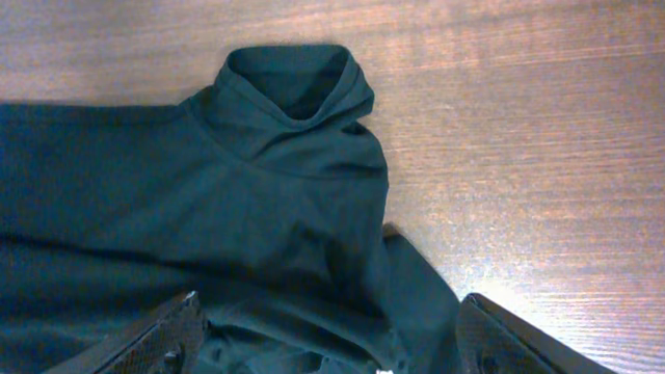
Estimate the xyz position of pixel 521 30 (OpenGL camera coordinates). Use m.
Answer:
(0.179, 0.145, -0.312)

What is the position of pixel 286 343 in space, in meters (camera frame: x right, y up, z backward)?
(-0.034, -0.125, -0.268)

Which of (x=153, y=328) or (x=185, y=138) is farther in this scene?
(x=185, y=138)

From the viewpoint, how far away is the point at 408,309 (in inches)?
11.15

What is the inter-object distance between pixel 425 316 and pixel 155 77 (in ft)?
1.107

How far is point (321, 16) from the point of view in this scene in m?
0.327

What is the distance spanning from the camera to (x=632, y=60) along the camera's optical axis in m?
0.302

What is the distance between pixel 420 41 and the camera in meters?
0.317

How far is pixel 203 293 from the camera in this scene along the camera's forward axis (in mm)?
287

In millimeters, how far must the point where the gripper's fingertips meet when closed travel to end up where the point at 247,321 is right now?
191

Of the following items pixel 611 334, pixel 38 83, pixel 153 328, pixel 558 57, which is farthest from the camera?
pixel 38 83

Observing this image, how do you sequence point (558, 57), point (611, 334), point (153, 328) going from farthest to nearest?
1. point (558, 57)
2. point (611, 334)
3. point (153, 328)

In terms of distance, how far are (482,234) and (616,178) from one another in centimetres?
12.7

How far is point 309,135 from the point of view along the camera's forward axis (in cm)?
30.1

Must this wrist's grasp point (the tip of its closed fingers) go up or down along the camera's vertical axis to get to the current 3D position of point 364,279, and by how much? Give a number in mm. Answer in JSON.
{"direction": "down", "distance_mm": 45}

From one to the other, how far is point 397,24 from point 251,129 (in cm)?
17.1

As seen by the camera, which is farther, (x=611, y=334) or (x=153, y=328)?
(x=611, y=334)

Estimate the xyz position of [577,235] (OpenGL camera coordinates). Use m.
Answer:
(0.214, -0.043, -0.289)

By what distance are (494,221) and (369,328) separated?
0.467 feet

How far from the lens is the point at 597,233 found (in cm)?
28.8

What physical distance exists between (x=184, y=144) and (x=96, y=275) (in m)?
0.147

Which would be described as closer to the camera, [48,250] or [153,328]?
[153,328]

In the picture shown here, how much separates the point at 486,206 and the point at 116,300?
346 mm

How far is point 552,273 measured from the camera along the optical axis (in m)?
0.287

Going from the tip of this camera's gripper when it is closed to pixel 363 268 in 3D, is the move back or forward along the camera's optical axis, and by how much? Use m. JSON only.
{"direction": "forward", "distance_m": 0.193}

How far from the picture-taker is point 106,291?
30.9cm

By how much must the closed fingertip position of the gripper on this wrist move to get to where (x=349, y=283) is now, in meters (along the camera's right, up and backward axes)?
(0.017, -0.049, -0.195)
